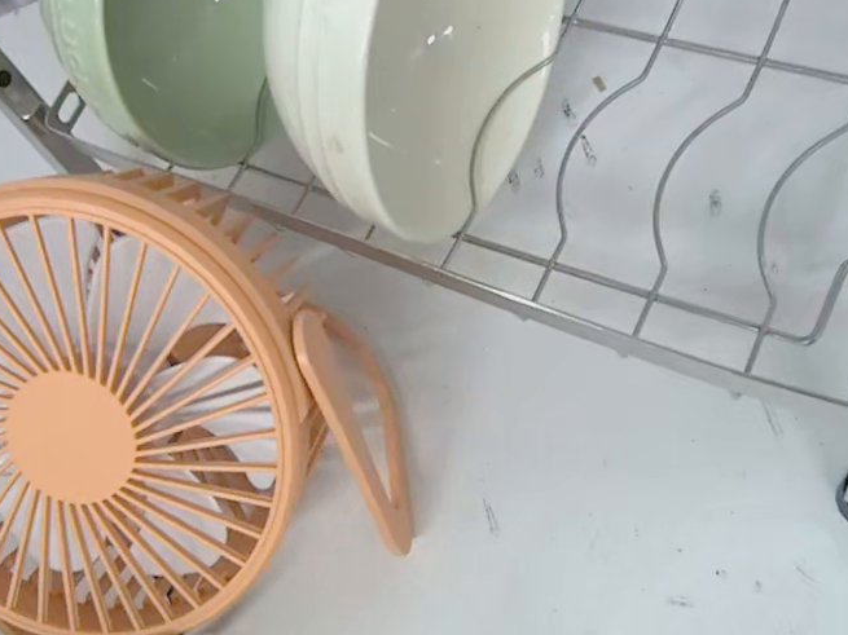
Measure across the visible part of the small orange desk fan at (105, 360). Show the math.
True size ≈ 12.3 cm
Endpoints: (41, 180), (199, 623)
Size in pixels = √((199 - 41)² + (623 - 180)²) = 470 px
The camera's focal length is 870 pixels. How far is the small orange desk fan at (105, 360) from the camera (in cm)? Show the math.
Distance = focal length · true size / size in pixels = 870 · 12.3 / 470 = 22.8 cm
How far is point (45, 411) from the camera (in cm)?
24.1
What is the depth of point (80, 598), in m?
0.259
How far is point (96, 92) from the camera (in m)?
0.269
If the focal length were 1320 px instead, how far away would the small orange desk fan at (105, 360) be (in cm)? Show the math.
Distance = focal length · true size / size in pixels = 1320 · 12.3 / 470 = 34.5 cm
